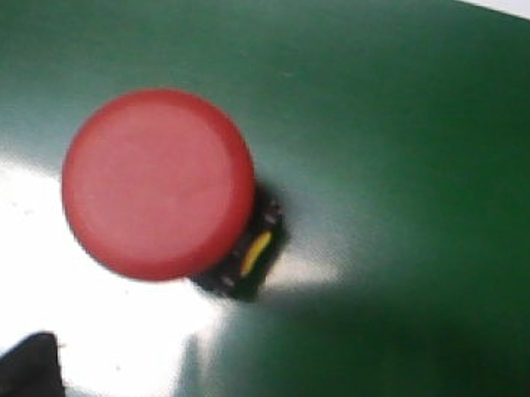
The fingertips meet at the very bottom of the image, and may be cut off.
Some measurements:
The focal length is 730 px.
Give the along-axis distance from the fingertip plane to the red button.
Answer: about 2.9 cm
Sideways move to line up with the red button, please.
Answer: left: 2.8 cm
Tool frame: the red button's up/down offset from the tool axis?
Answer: up: 2.4 cm
